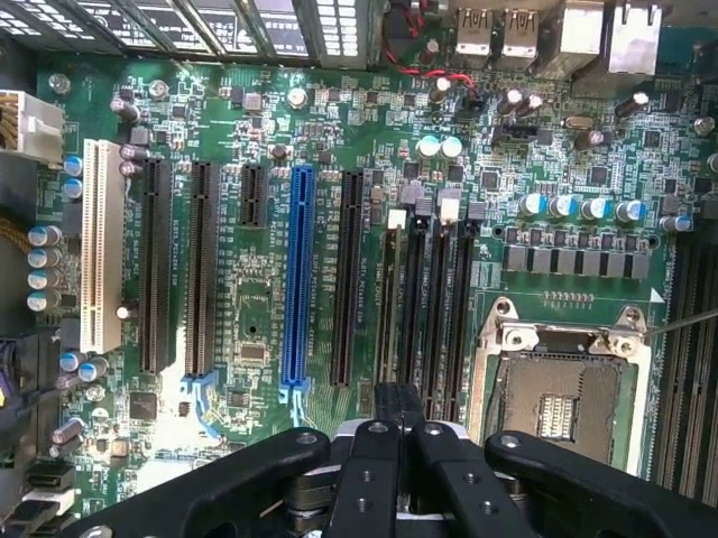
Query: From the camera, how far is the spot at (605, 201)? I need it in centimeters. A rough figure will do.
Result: 18 centimeters
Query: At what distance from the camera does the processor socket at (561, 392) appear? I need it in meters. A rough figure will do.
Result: 0.19 meters
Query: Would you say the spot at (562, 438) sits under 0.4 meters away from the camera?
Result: yes
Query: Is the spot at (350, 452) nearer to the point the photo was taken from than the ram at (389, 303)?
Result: yes
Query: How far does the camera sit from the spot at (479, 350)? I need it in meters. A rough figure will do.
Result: 0.19 meters
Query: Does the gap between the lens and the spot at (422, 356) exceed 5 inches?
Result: yes
